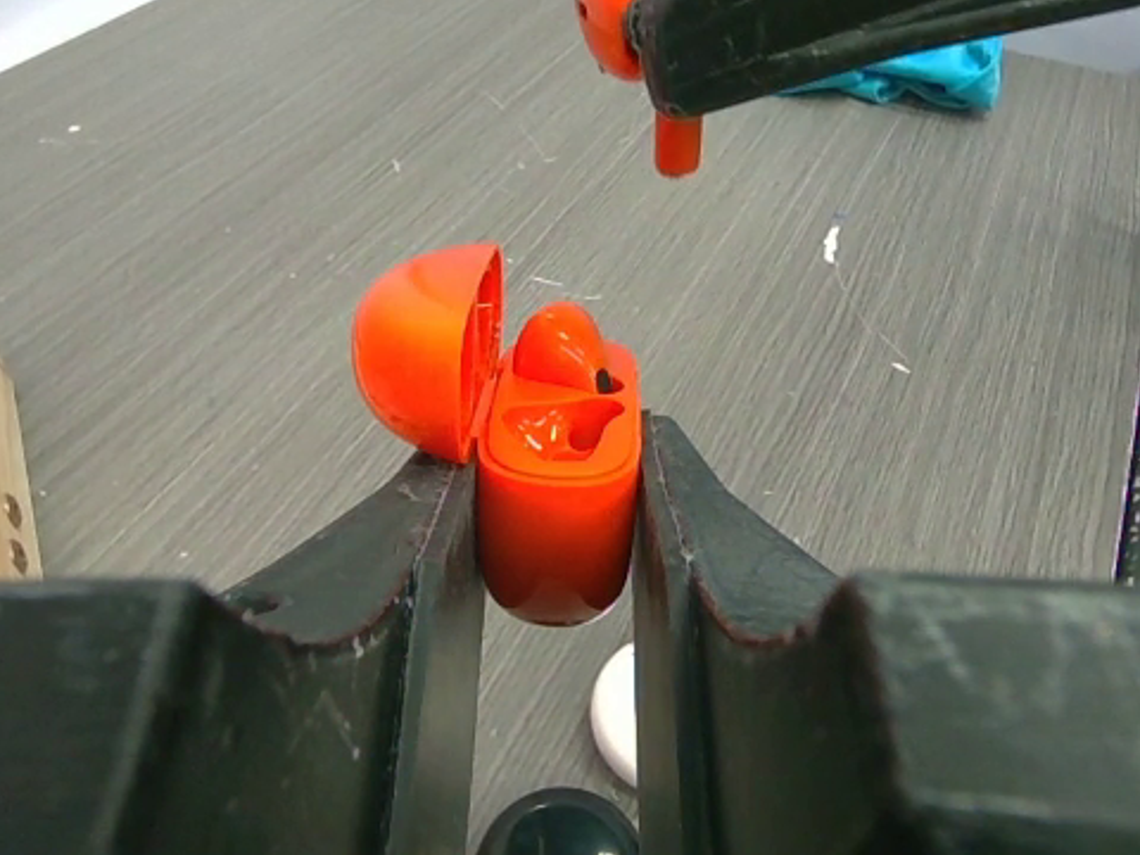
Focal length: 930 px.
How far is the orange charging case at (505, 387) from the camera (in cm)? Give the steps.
True span ≈ 4.8 cm
Endpoints: (420, 257), (626, 573)
Span in pixels = √((626 − 420)² + (573 − 257)²) = 377 px
Depth = focal length × true span ÷ span in pixels = 930 × 4.8 ÷ 377 = 11.8 cm
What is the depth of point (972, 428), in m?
0.39
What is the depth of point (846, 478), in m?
0.37
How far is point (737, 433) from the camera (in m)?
0.39
